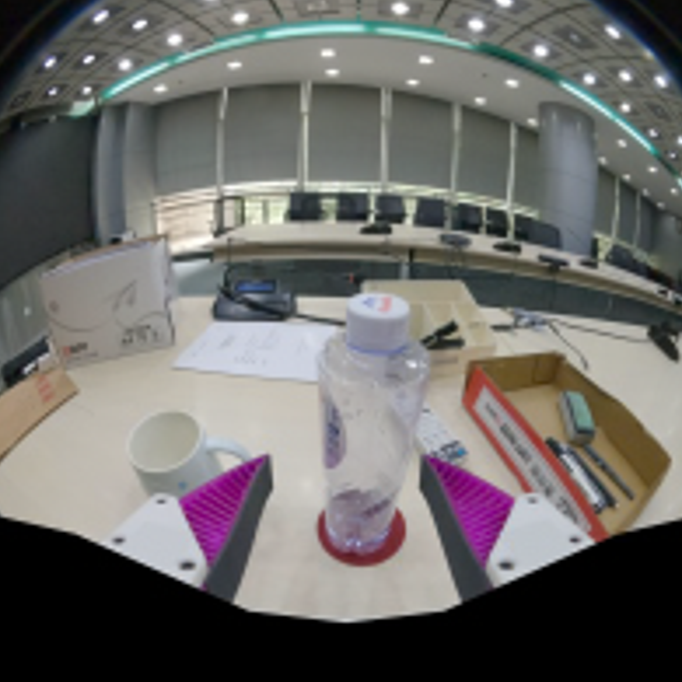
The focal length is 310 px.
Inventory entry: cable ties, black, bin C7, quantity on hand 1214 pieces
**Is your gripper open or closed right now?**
It is open

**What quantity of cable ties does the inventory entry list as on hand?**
1214 pieces

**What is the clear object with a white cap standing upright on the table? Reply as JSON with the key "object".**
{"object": "plastic bottle"}

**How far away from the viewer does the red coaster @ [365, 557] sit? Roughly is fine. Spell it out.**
Twenty-four centimetres

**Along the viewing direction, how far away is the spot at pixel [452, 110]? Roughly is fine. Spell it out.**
Four hundred ten centimetres

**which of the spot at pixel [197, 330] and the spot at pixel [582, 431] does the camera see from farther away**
The spot at pixel [197, 330]

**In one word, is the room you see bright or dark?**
Bright

